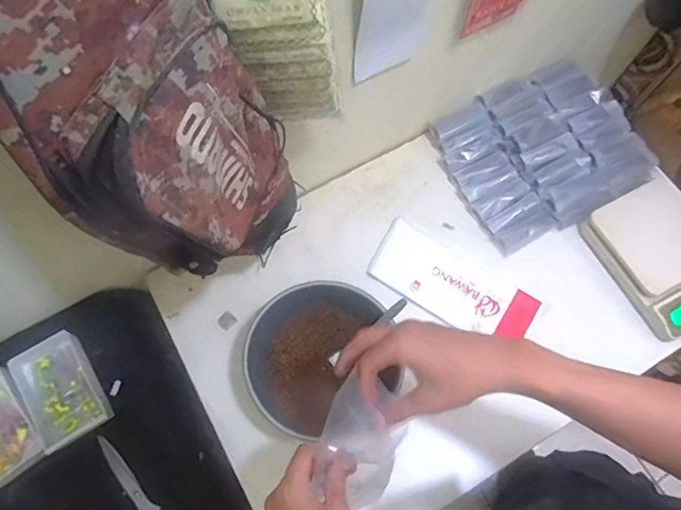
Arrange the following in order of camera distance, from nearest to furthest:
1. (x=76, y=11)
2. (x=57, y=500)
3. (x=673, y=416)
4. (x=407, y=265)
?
(x=76, y=11)
(x=673, y=416)
(x=57, y=500)
(x=407, y=265)

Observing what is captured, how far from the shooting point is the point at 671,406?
392 millimetres

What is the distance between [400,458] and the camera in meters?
0.701

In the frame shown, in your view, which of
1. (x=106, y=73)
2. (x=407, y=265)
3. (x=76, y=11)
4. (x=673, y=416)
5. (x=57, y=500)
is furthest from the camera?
(x=407, y=265)

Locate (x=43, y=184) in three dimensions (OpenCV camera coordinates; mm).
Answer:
(-191, -45, 333)

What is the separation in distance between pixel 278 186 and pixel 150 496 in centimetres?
43.2

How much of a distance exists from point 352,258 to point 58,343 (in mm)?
431

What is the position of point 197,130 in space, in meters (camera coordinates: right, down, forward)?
(-0.104, -0.091, 0.377)

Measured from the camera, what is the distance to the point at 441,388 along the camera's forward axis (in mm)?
437

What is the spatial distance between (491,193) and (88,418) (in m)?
0.670

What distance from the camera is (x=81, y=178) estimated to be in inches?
13.50

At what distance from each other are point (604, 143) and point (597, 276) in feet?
0.699

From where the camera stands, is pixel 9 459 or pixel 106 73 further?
pixel 9 459

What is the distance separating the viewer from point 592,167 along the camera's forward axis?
81.4 cm

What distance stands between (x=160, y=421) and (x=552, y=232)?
64.9 cm

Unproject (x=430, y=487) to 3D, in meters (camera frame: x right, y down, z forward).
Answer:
(0.120, 0.311, 0.691)

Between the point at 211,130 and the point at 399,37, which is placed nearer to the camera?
the point at 211,130

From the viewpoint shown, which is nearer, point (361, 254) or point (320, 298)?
point (320, 298)

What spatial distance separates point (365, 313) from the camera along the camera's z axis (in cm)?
71.7

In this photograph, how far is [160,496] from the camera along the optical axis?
674mm

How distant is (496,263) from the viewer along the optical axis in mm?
794

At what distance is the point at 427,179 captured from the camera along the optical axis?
842 mm

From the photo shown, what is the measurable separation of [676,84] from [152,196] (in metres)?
1.136
